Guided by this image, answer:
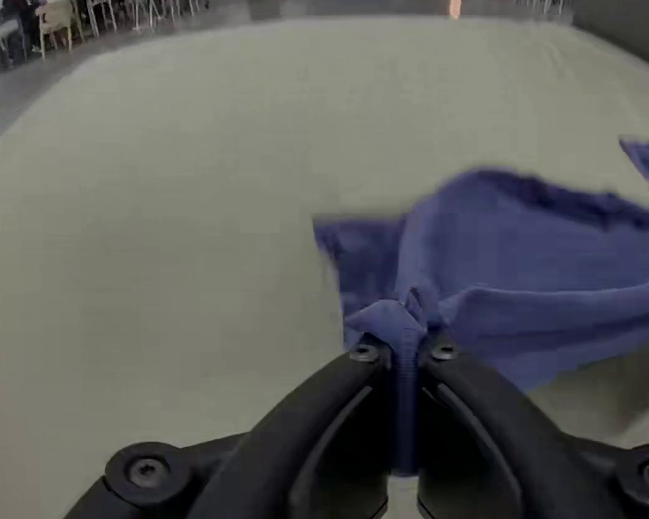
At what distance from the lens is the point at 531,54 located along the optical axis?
0.728 m

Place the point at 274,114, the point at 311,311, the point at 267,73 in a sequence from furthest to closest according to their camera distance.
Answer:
the point at 267,73, the point at 274,114, the point at 311,311

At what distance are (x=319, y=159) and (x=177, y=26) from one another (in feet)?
14.055

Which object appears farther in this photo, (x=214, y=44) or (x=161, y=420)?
(x=214, y=44)

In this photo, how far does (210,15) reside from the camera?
3683 millimetres

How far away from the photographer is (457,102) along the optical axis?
0.551 meters

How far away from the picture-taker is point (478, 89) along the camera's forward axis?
1.925ft

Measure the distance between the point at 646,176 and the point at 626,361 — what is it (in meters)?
0.343

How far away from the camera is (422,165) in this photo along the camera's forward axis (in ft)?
1.440

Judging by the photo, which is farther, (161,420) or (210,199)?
(210,199)

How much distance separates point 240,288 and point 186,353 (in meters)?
0.081

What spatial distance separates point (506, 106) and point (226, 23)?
3840mm

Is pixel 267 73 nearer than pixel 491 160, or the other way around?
pixel 491 160

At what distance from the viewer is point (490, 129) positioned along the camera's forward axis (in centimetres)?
48.6

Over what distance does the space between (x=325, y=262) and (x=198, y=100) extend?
499mm

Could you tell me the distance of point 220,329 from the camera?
1.026 feet

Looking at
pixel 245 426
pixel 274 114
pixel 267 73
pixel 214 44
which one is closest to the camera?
pixel 245 426

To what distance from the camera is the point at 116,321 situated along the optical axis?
323mm

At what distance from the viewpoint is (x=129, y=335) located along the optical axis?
31.2cm

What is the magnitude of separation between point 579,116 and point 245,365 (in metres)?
0.674

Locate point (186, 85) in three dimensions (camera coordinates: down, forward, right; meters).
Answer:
(-0.369, 0.703, -0.329)

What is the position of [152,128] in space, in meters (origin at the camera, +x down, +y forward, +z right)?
(-0.217, 0.579, -0.326)

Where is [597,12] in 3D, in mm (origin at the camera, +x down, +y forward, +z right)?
(-897, 806, 1010)
